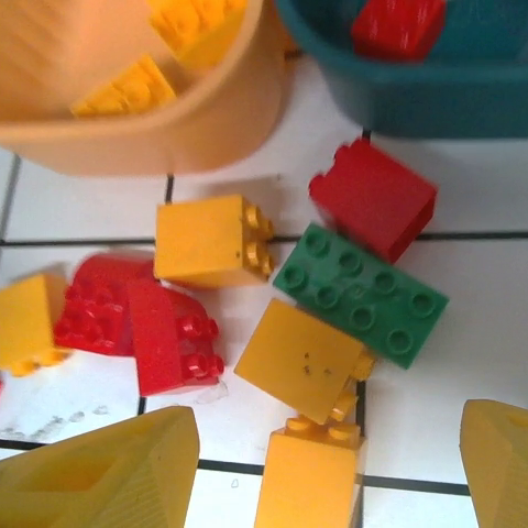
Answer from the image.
- If a zoomed-in crop is centered on the yellow brick located at (211, 241) and I want it on the red block located at (375, 200) instead, which way do I slide the crop, right or left? Answer in JSON.
- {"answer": "right"}
- With x growing to the right, is centre_x minus the red block located at (375, 200)'s x less than zero? Answer in JSON.
- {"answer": "yes"}
- If you flipped this picture across its horizontal axis, on which side of the yellow brick located at (211, 241) would the small green brick located at (353, 290) be: right or left? Answer in JSON.
- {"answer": "right"}
